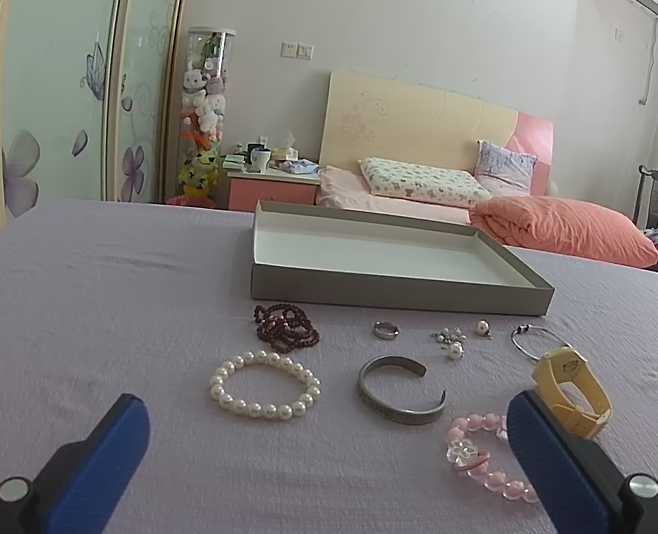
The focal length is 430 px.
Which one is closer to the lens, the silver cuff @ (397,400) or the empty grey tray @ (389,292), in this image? The silver cuff
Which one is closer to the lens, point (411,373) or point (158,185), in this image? Point (411,373)
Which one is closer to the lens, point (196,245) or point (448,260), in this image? Point (196,245)
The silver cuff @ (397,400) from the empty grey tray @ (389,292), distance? 133 millimetres
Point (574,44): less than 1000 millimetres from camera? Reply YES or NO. NO
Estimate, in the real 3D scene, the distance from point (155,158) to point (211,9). 896 millimetres
